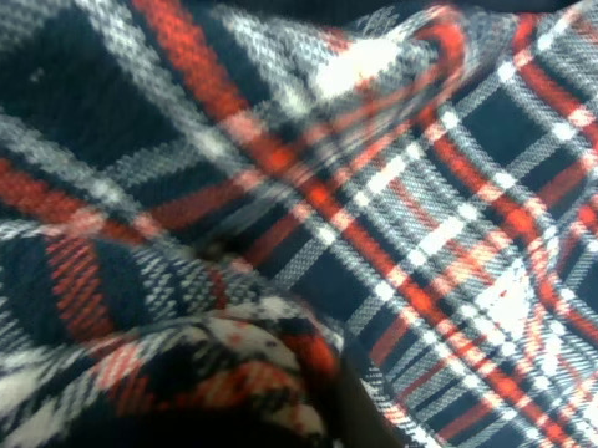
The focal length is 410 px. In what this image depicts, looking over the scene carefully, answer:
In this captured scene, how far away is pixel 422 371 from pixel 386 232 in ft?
0.16

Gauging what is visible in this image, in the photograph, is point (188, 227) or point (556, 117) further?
point (556, 117)

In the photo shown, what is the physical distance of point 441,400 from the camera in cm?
13.4

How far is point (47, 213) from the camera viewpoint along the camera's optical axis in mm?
104

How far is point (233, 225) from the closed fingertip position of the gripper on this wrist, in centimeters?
4.7

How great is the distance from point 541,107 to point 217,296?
125 millimetres

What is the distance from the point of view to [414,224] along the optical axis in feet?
0.43

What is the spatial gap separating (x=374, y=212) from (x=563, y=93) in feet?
0.26

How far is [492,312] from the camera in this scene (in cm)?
13.5

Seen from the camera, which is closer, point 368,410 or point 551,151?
point 368,410

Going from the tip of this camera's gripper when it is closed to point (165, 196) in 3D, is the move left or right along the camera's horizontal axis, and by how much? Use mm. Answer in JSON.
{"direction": "left", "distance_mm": 39}

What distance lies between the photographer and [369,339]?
4.96 inches

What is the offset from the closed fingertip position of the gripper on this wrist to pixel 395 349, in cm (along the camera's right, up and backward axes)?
(2.9, -0.6, -3.3)

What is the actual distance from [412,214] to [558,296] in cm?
7.1

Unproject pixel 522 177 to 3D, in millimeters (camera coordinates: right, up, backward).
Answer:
(77, 16, -135)

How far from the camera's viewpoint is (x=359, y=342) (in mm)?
124

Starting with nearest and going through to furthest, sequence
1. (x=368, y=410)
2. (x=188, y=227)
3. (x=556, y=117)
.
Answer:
(x=368, y=410) → (x=188, y=227) → (x=556, y=117)

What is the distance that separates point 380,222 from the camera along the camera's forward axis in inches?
5.10

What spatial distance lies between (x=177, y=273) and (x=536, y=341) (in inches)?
5.09

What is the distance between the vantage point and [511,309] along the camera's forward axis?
0.14 metres

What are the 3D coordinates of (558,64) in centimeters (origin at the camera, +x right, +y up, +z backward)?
(9.1, 5.6, -13.7)

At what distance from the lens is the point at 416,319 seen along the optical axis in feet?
0.43

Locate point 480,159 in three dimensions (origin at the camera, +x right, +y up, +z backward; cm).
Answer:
(6.2, 2.2, -13.5)

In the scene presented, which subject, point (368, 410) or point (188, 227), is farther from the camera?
point (188, 227)

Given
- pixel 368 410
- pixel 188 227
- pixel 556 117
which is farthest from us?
pixel 556 117

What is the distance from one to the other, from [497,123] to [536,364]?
8.8 cm

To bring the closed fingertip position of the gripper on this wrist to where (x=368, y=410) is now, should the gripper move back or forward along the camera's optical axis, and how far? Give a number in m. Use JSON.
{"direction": "back", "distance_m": 0.031}
